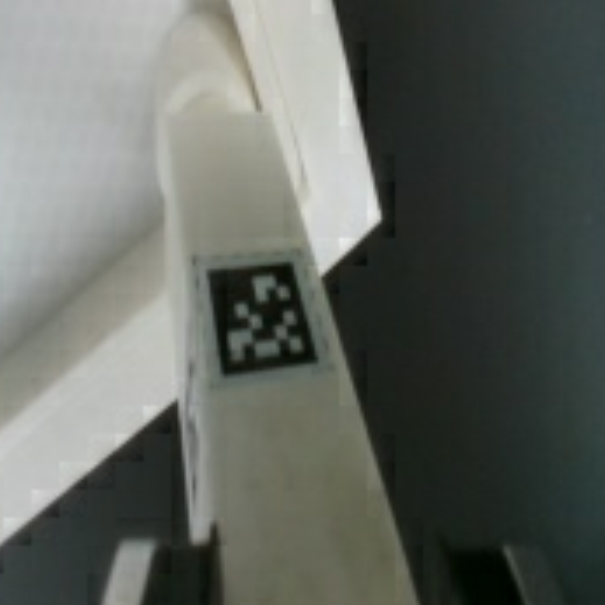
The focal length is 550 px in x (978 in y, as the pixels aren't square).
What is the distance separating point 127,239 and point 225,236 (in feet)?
0.384

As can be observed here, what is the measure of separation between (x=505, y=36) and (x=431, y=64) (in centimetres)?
3.0

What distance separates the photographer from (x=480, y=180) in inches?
9.55

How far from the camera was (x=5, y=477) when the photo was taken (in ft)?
0.677

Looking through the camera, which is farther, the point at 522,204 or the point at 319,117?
the point at 522,204

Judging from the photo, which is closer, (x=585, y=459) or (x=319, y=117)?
(x=319, y=117)

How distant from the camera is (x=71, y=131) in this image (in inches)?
7.52

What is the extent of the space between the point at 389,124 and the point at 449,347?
84mm

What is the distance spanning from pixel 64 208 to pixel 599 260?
24.5 centimetres

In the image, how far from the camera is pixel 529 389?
0.299 m

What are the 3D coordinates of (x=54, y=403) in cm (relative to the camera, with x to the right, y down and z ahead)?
(-9.0, 2.1, 19.9)

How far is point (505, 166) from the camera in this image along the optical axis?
24.3 cm

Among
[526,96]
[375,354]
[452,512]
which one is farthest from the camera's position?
[452,512]

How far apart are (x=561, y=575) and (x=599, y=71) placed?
0.699 ft

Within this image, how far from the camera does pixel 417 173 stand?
234 mm

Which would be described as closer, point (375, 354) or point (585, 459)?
point (375, 354)

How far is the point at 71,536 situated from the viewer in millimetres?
264

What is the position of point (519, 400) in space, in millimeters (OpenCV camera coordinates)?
(116, 29, 300)

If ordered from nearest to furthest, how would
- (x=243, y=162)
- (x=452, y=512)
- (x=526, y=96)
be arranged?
(x=243, y=162) → (x=526, y=96) → (x=452, y=512)

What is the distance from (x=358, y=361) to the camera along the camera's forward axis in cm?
26.5

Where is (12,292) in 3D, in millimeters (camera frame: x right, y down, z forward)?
(-110, -2, 208)

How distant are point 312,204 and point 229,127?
66 millimetres

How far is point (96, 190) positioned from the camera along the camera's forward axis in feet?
0.659
